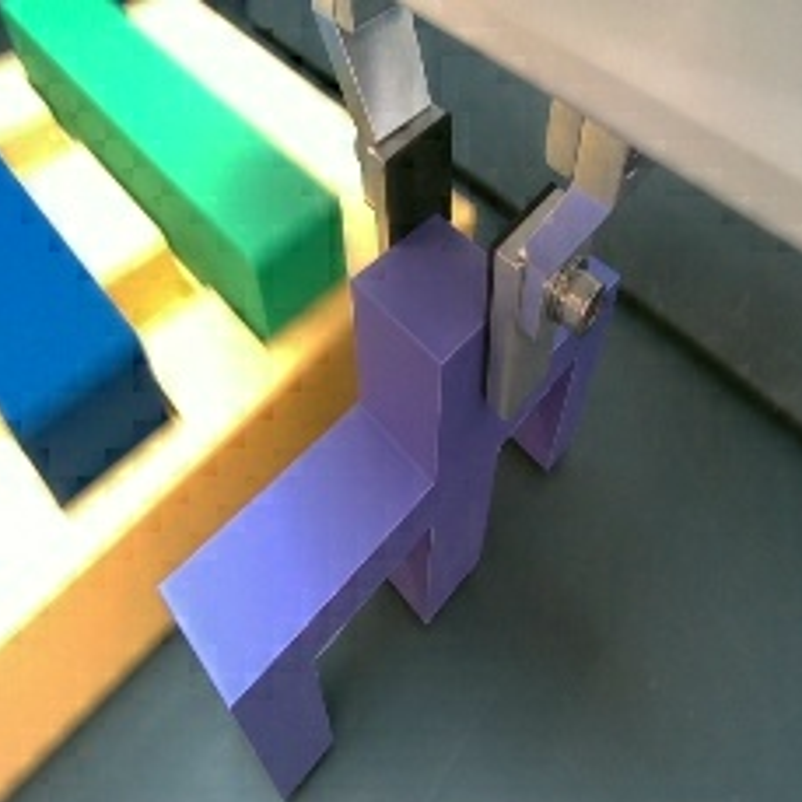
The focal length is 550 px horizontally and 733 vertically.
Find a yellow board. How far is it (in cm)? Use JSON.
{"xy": [78, 604], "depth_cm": 15.8}
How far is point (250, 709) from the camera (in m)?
0.132
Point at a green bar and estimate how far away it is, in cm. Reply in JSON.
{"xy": [257, 229], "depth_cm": 17.9}
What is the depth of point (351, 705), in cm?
19.0
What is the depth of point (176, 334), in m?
0.193
